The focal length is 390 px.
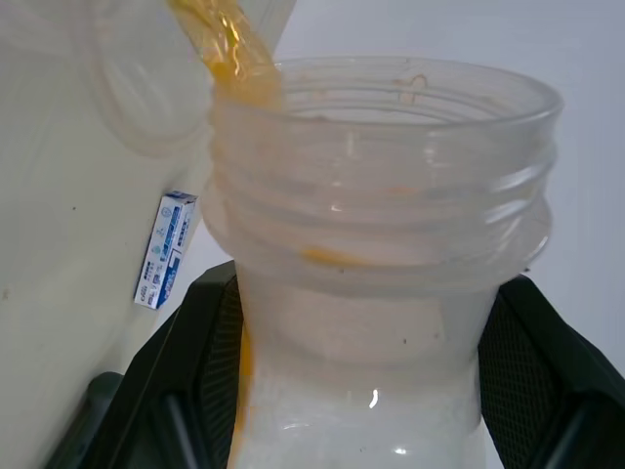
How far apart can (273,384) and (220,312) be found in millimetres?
23

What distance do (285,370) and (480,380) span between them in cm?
4.0

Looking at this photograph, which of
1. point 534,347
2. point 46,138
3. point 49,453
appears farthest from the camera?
point 49,453

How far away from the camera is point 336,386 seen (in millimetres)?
80

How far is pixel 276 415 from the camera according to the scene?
0.272 feet

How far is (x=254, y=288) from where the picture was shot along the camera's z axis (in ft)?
0.261

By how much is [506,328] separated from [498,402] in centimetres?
1.5

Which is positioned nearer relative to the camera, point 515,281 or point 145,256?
point 515,281

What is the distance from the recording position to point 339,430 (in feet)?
0.268

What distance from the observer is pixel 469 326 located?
0.246ft

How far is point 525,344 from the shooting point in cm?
6.6

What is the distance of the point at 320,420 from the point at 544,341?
4.6 cm

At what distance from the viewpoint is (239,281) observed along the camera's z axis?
0.081 m

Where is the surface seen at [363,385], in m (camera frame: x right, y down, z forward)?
(0.012, 0.031, 0.079)

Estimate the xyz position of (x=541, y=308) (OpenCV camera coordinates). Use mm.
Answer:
(43, 13, 70)

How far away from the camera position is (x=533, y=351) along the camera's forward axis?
0.065 m

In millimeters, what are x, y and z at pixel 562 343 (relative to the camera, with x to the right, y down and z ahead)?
(43, 18, 64)

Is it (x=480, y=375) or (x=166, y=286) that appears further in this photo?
(x=166, y=286)

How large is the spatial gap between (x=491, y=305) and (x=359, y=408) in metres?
0.034

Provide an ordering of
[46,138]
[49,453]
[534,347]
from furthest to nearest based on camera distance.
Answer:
[49,453] → [46,138] → [534,347]

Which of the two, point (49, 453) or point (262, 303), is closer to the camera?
point (262, 303)

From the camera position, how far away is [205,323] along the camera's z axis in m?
0.067
